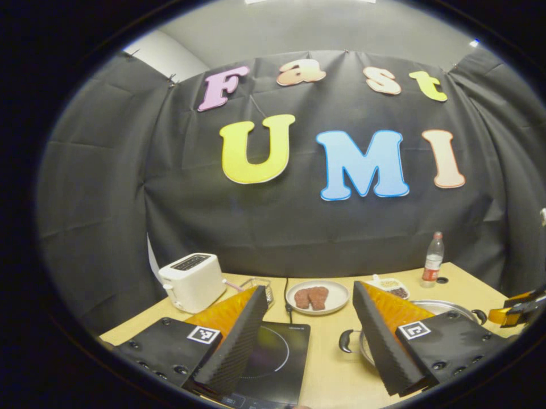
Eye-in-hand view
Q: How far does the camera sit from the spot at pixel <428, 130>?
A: Seen from the camera, the spot at pixel <428, 130> lies at a depth of 546 millimeters.
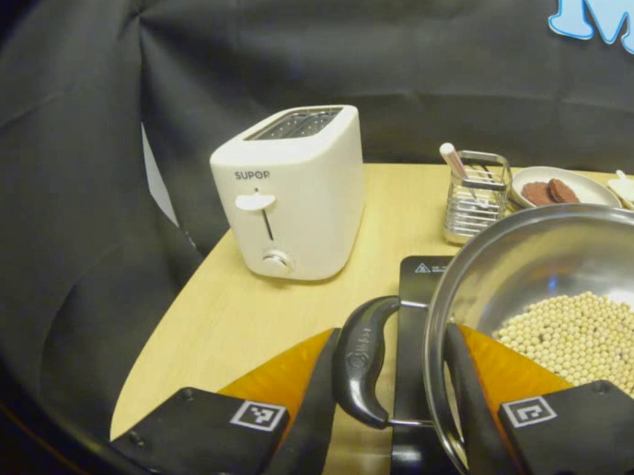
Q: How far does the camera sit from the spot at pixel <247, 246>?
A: Seen from the camera, the spot at pixel <247, 246> lies at a depth of 340 millimeters.
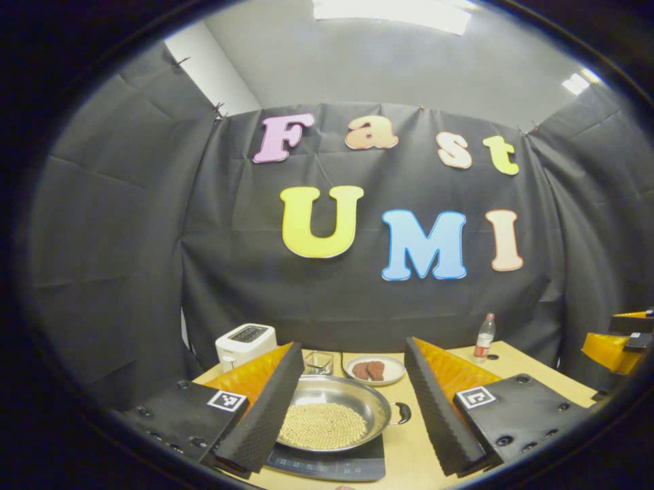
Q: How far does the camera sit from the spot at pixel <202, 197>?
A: Seen from the camera, the spot at pixel <202, 197> lies at a depth of 979 millimeters.
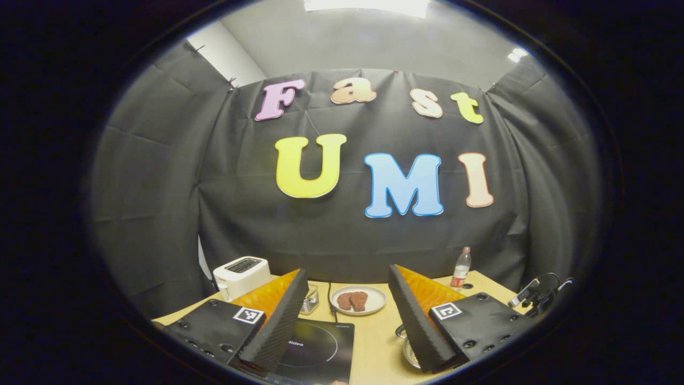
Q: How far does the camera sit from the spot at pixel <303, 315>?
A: Seen from the camera, the spot at pixel <303, 315> lies at a depth of 455 millimeters.
